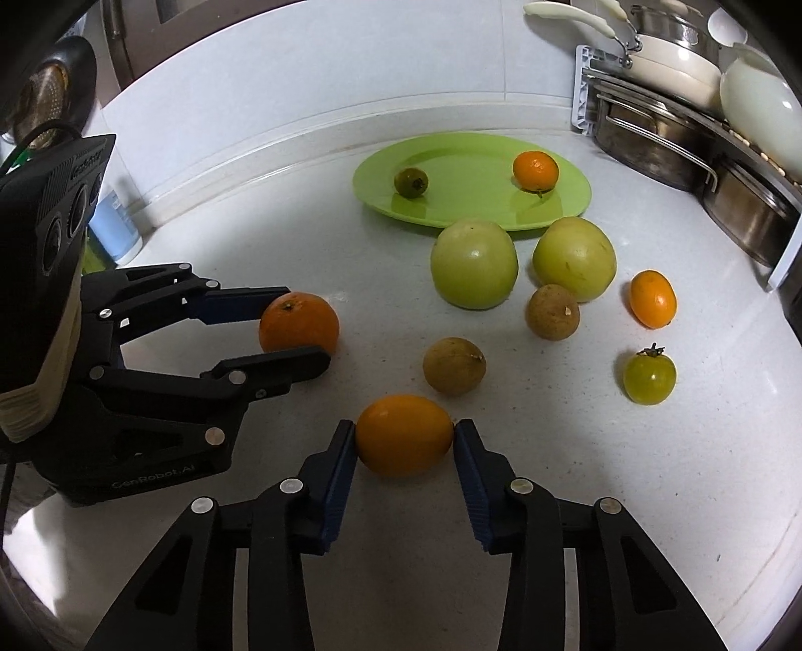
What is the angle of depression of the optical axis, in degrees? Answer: 51
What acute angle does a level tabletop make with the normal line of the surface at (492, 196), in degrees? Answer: 90
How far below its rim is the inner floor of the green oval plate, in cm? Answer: 1.5
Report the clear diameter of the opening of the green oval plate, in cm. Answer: 19.6
